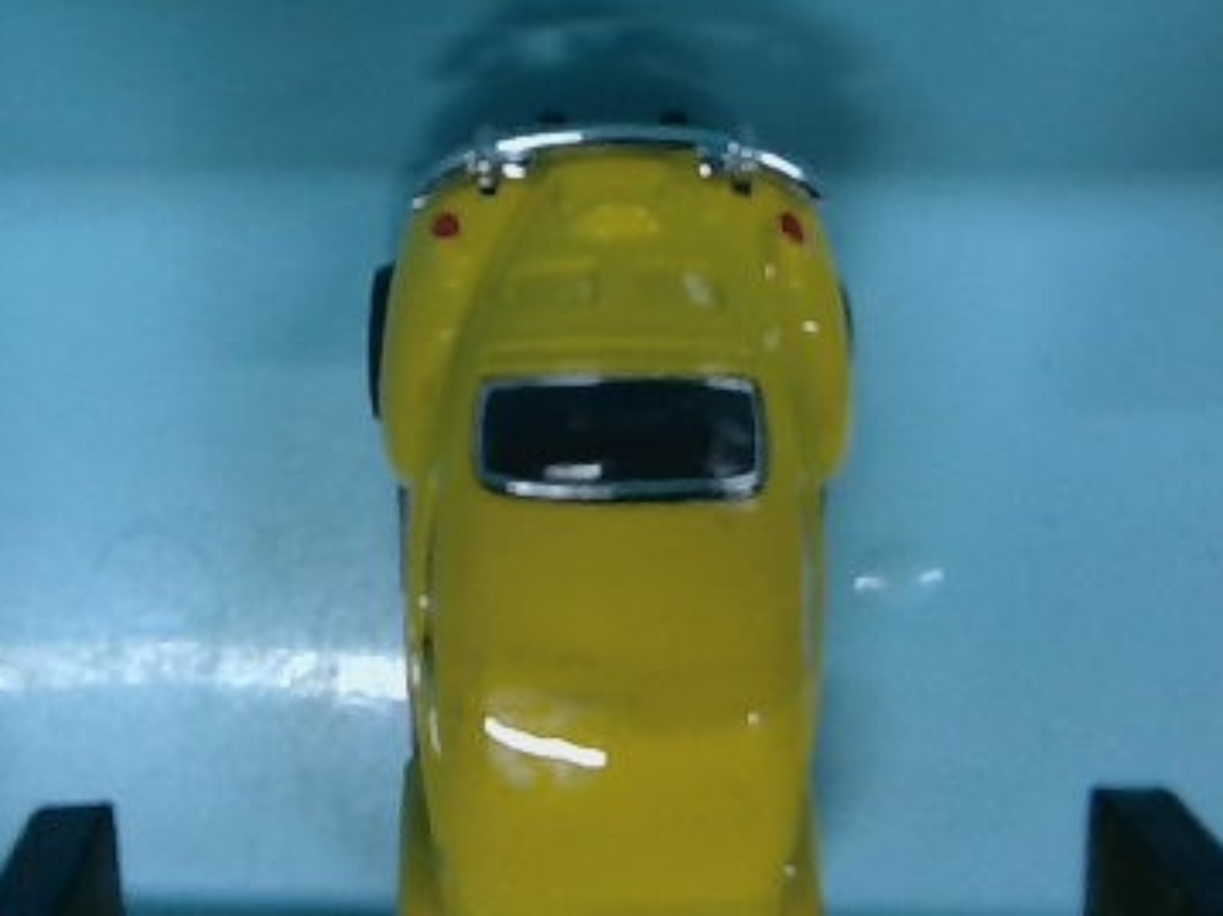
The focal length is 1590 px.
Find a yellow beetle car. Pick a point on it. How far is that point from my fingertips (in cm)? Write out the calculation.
Where the fingertips would meet: pixel (591, 832), depth ≈ 16.0 cm
Yellow beetle car: pixel (609, 312), depth ≈ 14.5 cm
Forward = object depth − fingertip depth = 14.5 − 16.0 = -1.5 cm
Right of the fingertips ≈ 0.1 cm
Down from the fingertips ≈ -5.3 cm
Total distance = √(forward² + right² + down²) = √((-1.5)² + 0.1² + (-5.3)²) = 5.5 cm
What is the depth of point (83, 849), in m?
0.136
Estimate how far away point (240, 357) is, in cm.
17.9
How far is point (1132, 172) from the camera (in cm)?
16.5
